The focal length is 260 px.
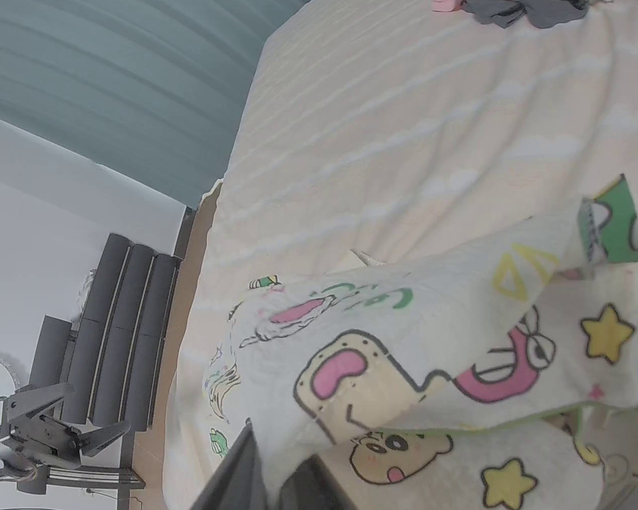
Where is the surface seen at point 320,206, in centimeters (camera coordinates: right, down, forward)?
(0.2, -5.3, 29.0)

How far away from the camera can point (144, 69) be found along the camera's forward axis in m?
1.03

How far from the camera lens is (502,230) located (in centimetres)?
15.5

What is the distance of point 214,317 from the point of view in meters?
0.34

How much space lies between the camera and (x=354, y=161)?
28.2cm

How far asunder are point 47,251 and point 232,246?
166.7 cm

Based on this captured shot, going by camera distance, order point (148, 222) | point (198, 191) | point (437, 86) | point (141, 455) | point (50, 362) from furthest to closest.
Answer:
point (198, 191) > point (148, 222) > point (141, 455) > point (50, 362) > point (437, 86)

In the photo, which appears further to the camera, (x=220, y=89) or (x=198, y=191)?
(x=198, y=191)

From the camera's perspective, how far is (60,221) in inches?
45.38

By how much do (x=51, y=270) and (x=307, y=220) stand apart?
1.79 metres

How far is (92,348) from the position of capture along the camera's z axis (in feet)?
3.45

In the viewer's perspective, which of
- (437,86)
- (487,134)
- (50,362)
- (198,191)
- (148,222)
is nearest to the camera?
(487,134)

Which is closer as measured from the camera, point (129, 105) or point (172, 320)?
point (129, 105)

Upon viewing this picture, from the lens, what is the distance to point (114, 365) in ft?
3.63

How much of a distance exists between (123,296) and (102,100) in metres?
1.22

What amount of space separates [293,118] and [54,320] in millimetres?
1601

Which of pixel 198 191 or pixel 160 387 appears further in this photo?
pixel 198 191

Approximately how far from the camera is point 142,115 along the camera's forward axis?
1.25m

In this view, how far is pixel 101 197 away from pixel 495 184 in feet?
6.58

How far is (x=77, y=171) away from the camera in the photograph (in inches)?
49.50

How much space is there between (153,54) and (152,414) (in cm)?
204.4

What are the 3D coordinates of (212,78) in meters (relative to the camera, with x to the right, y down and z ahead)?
(-0.520, -0.965, 1.187)

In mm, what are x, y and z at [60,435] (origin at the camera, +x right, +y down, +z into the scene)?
(-274, 195, 153)
